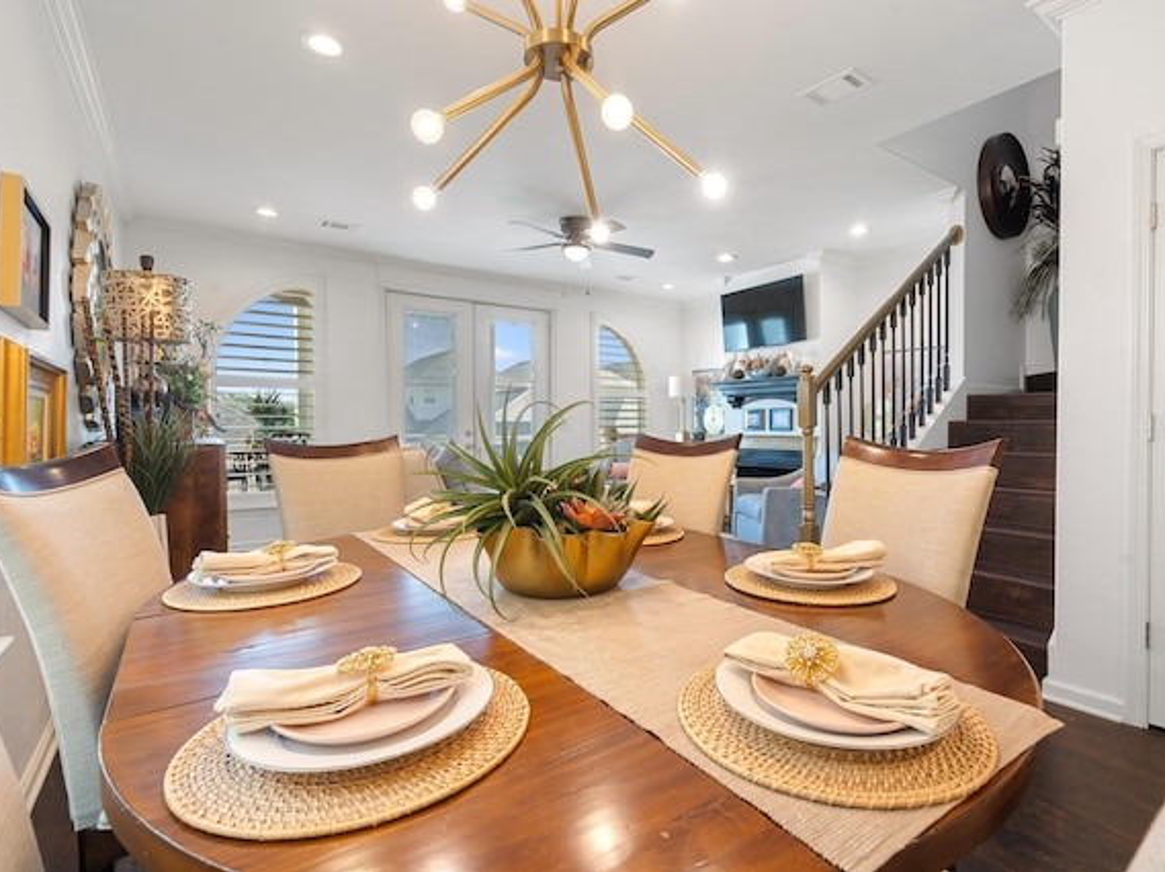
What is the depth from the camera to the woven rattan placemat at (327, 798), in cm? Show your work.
Edges: (163, 796), (527, 729)
Real size across the line of sight: about 33.8 cm
Apparent size = sqrt((527 - 163)^2 + (796 - 729)^2) = 370 px
Focal length: about 610 px
Distance from the camera = focal length * real size / apparent size = 610 * 33.8 / 370 = 55.7 cm
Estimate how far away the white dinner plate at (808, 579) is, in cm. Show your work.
Edges: (747, 558), (864, 581)
Real size across the line of sight: about 23.2 cm
Apparent size = sqrt((864 - 747)^2 + (581 - 558)^2) = 119 px
Distance from the camera = focal length * real size / apparent size = 610 * 23.2 / 119 = 118.9 cm
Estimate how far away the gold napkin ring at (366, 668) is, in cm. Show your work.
Edges: (337, 660), (394, 660)
Real size across the line of sight: about 6.3 cm
Apparent size = 394 - 337 = 57 px
Distance from the camera = focal length * real size / apparent size = 610 * 6.3 / 57 = 67.4 cm
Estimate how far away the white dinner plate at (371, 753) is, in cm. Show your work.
Edges: (235, 758), (494, 697)
Real size across the line of sight: about 25.9 cm
Apparent size = sqrt((494 - 235)^2 + (758 - 697)^2) = 266 px
Distance from the camera = focal length * real size / apparent size = 610 * 25.9 / 266 = 59.4 cm
